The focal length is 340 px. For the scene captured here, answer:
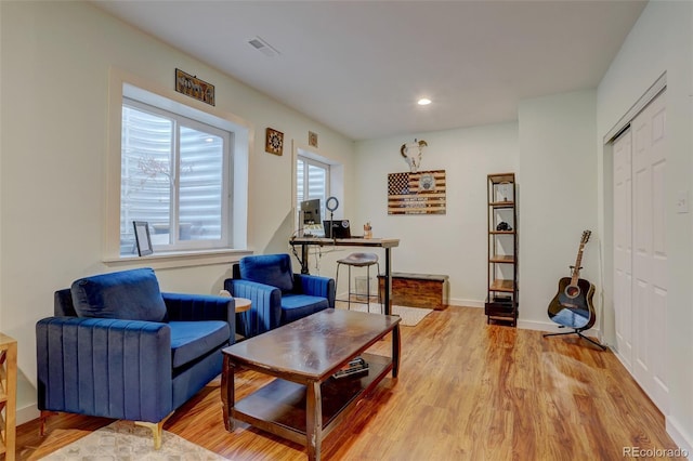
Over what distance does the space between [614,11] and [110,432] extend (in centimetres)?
402

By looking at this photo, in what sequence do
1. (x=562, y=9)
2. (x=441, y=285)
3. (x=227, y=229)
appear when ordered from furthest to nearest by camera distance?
(x=441, y=285)
(x=227, y=229)
(x=562, y=9)

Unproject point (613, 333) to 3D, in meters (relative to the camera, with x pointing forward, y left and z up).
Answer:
(3.11, -2.46, -0.95)

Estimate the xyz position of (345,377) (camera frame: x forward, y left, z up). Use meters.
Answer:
(2.13, 0.00, -0.93)

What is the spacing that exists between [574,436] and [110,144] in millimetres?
3361

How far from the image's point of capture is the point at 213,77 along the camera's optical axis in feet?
10.2

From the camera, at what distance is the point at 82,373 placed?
173 centimetres

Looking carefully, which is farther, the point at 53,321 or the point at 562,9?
the point at 562,9

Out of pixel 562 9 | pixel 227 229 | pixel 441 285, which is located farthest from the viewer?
pixel 441 285

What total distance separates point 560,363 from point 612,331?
0.75 metres

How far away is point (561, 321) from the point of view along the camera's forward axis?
11.0ft

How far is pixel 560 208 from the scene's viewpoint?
3605 mm

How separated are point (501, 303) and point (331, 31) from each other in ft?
11.5

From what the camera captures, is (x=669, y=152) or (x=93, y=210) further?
(x=93, y=210)

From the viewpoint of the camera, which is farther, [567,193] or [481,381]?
[567,193]

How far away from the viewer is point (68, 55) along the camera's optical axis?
212cm

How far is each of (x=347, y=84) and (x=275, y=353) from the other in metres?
2.77

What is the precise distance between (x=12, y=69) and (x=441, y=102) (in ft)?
12.0

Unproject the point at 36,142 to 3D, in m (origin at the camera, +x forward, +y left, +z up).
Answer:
(1.97, 1.82, 0.52)

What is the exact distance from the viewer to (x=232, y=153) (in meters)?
3.58

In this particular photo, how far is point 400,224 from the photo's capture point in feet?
17.9

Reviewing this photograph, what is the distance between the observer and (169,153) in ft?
9.79

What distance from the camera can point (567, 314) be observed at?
3334 mm
